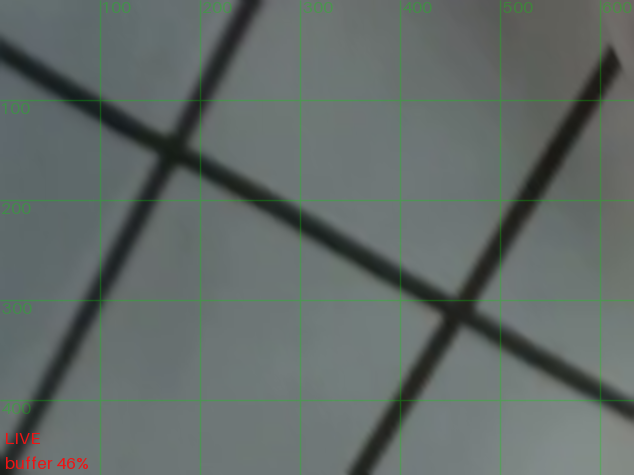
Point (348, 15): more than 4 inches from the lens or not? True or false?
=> True.
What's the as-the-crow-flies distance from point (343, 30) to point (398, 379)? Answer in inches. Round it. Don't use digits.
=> Two inches.
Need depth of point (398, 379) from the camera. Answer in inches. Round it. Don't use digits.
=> Seven inches.
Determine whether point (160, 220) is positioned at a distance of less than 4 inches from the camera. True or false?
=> False.
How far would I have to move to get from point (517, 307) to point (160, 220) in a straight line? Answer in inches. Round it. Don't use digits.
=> Two inches.
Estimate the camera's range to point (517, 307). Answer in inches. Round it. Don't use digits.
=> Seven inches.
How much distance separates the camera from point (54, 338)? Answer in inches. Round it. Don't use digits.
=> Eight inches.
